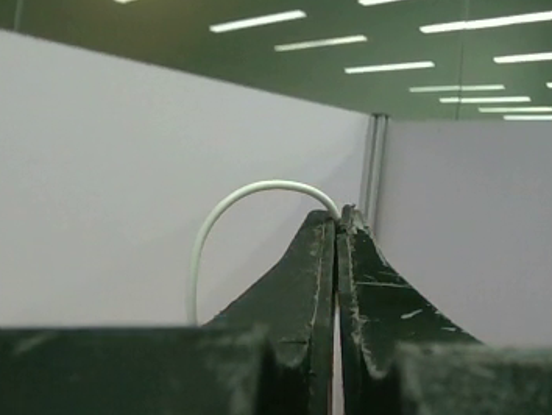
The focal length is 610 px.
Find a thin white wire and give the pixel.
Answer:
(272,184)

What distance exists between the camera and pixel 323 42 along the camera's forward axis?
4.982 feet

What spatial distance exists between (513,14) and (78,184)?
1.74 meters

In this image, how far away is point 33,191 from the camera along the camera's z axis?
0.81 metres

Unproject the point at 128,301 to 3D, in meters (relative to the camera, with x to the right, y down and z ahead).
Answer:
(-0.208, 0.132, 0.909)

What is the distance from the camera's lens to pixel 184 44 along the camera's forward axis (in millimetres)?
1280

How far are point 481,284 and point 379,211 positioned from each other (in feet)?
0.85

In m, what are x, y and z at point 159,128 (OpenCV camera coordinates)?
(-0.170, -0.117, 0.911)

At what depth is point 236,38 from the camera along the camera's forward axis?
135.6 cm

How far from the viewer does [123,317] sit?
906 millimetres

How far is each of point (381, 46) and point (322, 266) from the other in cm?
163.4

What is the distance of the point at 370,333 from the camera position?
77 mm

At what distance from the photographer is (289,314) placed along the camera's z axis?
0.09 meters

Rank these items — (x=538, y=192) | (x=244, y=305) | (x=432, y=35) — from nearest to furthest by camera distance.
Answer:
(x=244, y=305) < (x=538, y=192) < (x=432, y=35)

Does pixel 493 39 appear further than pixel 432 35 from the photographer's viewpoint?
Yes

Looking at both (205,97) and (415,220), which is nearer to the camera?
(205,97)

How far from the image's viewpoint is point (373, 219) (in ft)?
3.92

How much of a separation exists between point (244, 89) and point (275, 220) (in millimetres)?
235
